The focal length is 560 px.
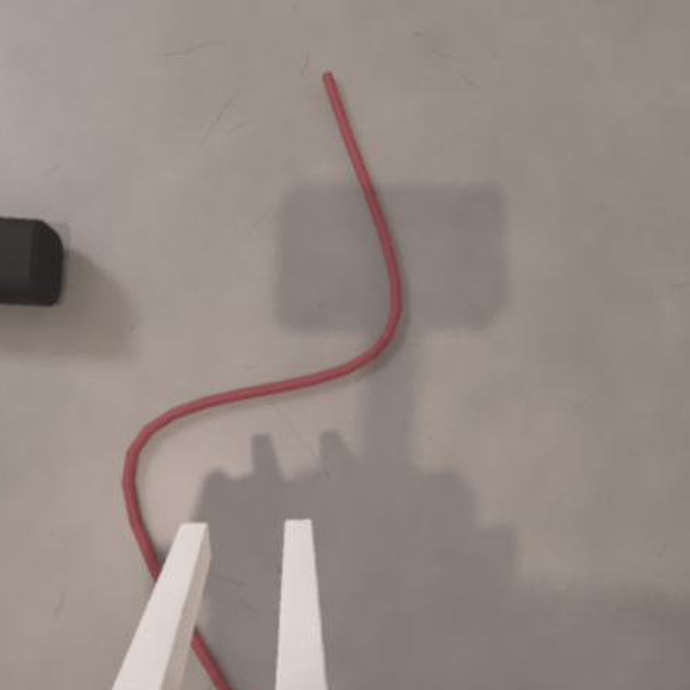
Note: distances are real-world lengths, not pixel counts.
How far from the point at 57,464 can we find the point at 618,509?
0.21m

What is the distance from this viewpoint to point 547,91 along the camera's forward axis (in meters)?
0.24

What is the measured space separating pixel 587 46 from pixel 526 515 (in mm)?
192

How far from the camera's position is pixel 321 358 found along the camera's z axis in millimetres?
210

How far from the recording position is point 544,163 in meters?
0.23

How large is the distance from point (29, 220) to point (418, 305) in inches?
5.46

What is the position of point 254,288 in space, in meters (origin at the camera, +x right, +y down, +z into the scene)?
(-0.034, -0.021, 0.210)

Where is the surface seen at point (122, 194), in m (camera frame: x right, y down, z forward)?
(-0.083, -0.056, 0.207)

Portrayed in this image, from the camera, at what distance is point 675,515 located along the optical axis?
0.22 m

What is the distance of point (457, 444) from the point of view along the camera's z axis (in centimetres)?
21.3

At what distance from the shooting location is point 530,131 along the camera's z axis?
0.764ft

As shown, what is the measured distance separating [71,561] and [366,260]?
0.15m

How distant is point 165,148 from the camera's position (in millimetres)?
212

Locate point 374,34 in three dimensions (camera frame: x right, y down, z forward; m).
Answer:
(0.011, -0.123, 0.229)

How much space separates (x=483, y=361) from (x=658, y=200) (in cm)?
10.1

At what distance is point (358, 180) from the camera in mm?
221

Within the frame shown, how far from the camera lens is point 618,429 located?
223 millimetres
